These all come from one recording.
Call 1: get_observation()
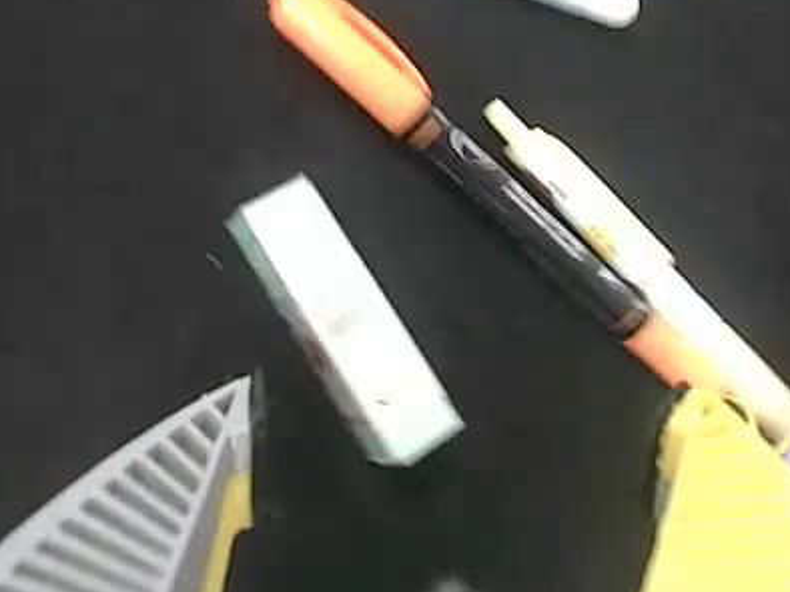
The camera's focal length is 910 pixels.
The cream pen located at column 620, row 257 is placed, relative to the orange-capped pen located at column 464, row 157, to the right in this shot.
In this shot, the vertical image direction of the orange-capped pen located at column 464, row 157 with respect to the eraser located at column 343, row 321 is up.
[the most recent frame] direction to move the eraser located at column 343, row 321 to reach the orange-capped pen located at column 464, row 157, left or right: right
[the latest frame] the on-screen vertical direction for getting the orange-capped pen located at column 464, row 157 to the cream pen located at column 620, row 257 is down
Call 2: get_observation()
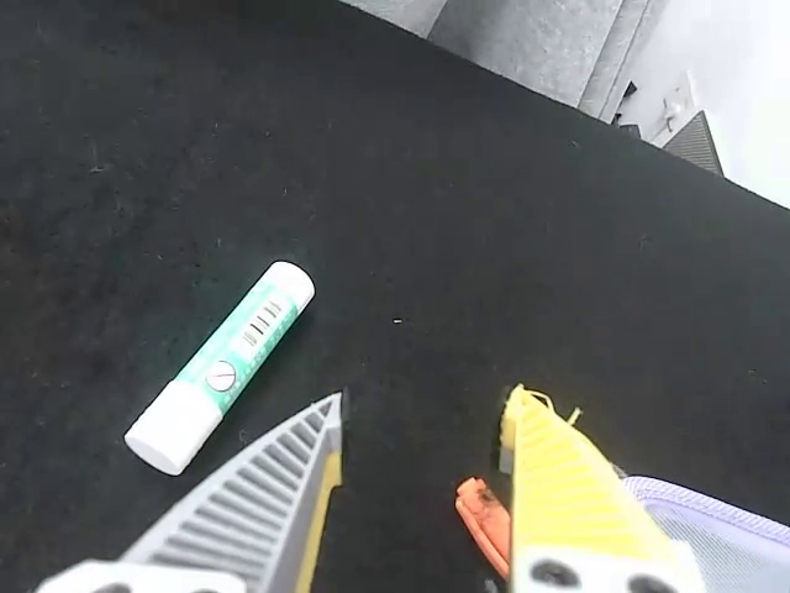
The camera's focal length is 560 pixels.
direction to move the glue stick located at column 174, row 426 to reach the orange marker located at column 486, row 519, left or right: right
